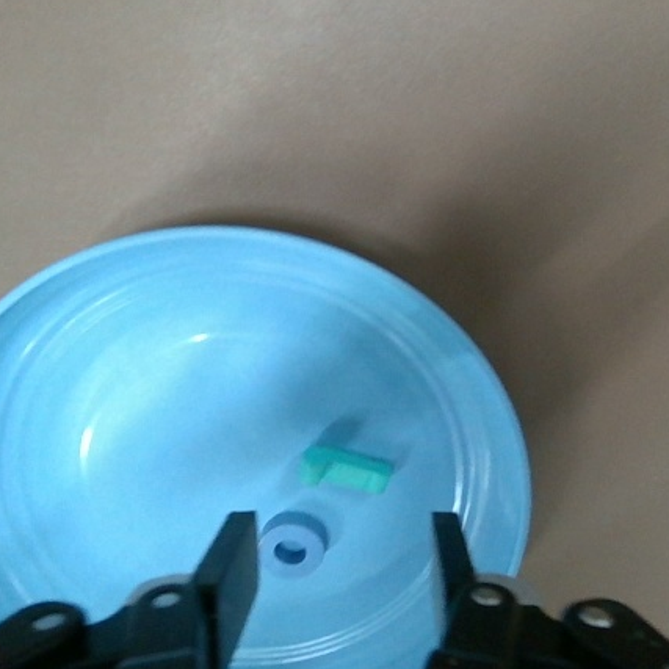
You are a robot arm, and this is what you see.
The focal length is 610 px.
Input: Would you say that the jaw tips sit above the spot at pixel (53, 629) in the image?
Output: Yes.
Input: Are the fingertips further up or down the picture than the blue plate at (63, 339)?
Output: The fingertips are further down in the picture.
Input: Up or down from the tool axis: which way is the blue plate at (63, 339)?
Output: Go up.
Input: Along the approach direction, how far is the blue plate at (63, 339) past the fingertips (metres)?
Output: The blue plate is 0.032 meters ahead.
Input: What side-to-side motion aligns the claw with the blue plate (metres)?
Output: Should be 0.091 meters to the left.
